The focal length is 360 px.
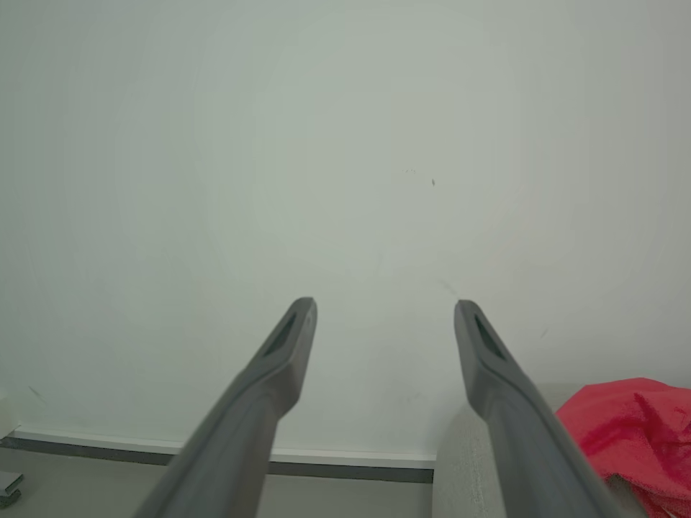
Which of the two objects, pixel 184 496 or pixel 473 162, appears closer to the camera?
pixel 184 496

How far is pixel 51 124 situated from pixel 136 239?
0.22m

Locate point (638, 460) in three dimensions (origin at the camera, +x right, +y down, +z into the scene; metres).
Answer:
(0.227, 0.156, 0.230)

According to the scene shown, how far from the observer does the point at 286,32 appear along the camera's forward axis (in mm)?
494

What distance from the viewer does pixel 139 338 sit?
2.330 ft

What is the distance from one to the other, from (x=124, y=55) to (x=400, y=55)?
398mm

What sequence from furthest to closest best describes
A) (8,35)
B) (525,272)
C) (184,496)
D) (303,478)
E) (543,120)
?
(303,478) > (8,35) > (525,272) > (543,120) > (184,496)

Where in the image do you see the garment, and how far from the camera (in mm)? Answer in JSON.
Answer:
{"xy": [665, 438], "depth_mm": 234}

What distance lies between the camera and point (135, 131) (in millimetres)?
584

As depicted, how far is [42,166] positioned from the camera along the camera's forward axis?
0.64 metres

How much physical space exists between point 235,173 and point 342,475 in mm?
627

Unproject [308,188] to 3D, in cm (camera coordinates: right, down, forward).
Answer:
(-5.6, -10.6, 55.0)

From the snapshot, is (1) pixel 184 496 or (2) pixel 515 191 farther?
(2) pixel 515 191

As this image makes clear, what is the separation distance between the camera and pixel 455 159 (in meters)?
0.49

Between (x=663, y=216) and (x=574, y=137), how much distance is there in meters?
0.18

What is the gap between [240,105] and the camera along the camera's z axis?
53.6 centimetres

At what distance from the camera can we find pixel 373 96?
19.37 inches

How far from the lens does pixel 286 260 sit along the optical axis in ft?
1.95
